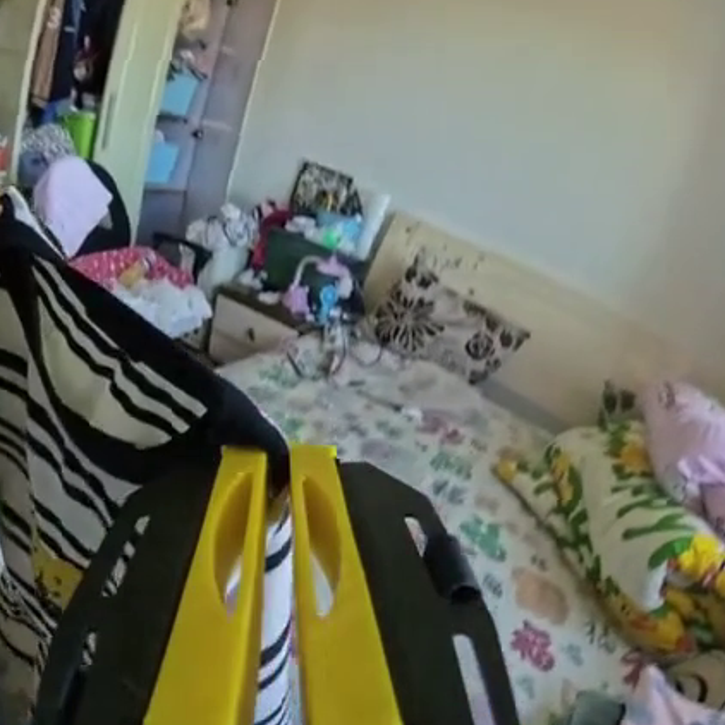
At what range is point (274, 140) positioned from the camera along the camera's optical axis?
261.5 cm

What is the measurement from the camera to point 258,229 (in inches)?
92.89

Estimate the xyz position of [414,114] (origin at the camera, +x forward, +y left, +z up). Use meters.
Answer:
(2.304, -0.290, 1.241)

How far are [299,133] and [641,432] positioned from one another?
2.205 meters

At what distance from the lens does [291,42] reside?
243.9cm

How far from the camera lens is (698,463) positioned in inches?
45.79

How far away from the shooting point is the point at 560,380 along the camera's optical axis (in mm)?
2202

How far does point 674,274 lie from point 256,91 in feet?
7.707

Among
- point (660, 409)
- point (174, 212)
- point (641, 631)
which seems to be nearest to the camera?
point (641, 631)

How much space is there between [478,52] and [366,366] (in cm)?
164.1

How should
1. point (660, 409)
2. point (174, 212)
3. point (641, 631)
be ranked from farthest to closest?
point (174, 212) > point (660, 409) > point (641, 631)

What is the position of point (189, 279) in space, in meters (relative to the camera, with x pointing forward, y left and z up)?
(1.949, 0.712, 0.369)

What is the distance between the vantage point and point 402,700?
0.057 m

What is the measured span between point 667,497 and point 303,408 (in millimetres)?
1138

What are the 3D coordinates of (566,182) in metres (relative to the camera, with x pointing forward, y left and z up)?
(2.108, -0.943, 0.840)

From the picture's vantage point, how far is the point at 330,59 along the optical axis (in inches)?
94.08

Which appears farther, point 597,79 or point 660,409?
point 597,79

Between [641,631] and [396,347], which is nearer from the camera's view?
[641,631]

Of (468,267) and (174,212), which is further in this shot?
(174,212)

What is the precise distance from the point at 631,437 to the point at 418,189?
1503mm

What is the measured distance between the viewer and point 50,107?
6.310 ft

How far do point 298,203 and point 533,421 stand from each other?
163.9 centimetres

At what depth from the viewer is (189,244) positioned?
1.967m
